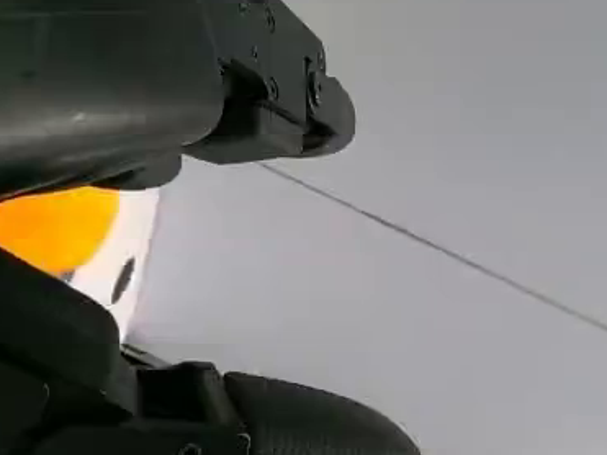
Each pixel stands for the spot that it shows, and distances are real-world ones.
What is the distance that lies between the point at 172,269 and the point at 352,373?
0.227 meters

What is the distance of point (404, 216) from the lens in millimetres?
606

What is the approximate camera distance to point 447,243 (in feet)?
1.992

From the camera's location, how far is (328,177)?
60.6cm

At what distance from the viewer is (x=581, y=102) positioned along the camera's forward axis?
0.528 metres

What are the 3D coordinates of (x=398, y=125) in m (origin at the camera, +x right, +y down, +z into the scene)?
(0.078, -0.085, 0.568)

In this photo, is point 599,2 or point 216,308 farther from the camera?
point 216,308

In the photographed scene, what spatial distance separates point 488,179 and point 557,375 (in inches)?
8.57

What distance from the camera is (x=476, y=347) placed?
25.54 inches

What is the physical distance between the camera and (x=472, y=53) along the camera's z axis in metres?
0.528

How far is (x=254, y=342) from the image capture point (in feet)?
2.339

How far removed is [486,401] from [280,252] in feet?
0.864

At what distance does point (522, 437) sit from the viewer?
0.685 meters

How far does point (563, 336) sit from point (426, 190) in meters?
0.194

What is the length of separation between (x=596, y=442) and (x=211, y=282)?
1.408 ft

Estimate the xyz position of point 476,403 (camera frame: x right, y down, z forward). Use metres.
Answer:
(0.179, 0.184, 0.677)

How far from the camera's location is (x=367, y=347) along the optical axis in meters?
0.680

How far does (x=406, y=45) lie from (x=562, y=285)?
25.5 centimetres

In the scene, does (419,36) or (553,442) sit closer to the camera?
(419,36)

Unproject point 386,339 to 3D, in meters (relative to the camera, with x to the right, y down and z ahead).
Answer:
(0.085, 0.117, 0.669)
